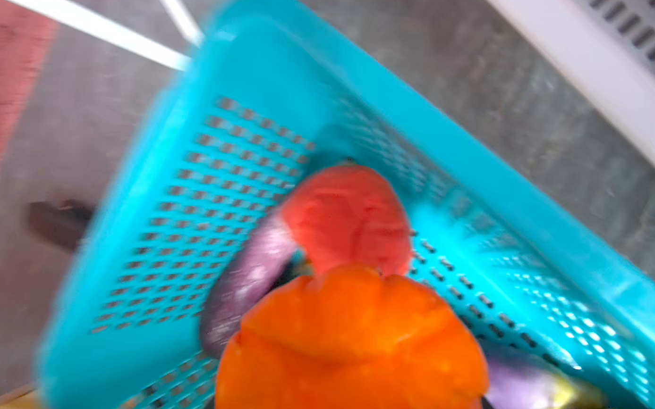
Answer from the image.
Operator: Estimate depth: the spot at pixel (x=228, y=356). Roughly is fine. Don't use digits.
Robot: Seventy-four millimetres
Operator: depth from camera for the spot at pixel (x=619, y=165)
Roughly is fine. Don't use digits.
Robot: One hundred sixty-three millimetres
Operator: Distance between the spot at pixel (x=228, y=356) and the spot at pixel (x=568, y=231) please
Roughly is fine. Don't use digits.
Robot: Ninety-seven millimetres
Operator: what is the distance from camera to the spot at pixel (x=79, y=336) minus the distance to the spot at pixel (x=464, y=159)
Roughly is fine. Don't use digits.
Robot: Ninety-seven millimetres
